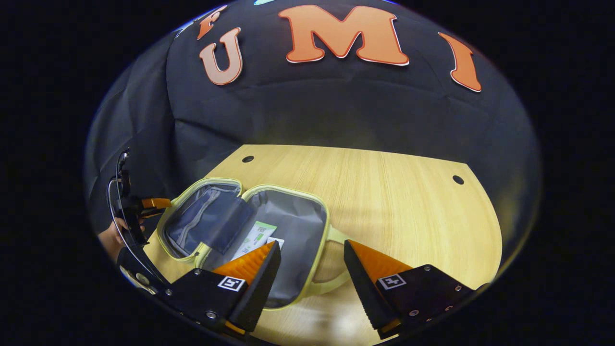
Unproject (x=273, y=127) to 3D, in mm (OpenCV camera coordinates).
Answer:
(-150, -239, 604)

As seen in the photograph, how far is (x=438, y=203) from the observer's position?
1.082ft

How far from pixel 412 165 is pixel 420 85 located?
12.96 inches

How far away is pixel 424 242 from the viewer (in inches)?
10.00

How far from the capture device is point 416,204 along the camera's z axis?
13.68 inches

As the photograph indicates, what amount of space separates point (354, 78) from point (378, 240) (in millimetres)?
496

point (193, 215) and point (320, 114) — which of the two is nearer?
point (193, 215)

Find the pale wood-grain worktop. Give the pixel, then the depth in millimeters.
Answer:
(408,202), 359 millimeters

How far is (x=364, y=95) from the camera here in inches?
15.37

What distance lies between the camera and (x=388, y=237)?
0.29 m

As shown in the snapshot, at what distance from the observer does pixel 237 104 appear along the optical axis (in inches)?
21.12

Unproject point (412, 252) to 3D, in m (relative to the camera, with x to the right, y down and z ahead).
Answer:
(0.229, 0.188, 0.245)

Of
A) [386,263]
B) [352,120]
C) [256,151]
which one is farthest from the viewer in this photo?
[256,151]

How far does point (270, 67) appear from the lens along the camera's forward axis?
378 mm

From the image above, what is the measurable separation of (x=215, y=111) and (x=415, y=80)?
0.84 m

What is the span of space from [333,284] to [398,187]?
1.142ft

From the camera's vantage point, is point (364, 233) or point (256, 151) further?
point (256, 151)

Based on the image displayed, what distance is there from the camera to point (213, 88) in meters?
0.48

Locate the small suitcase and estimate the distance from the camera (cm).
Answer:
[293, 226], 33.2 cm
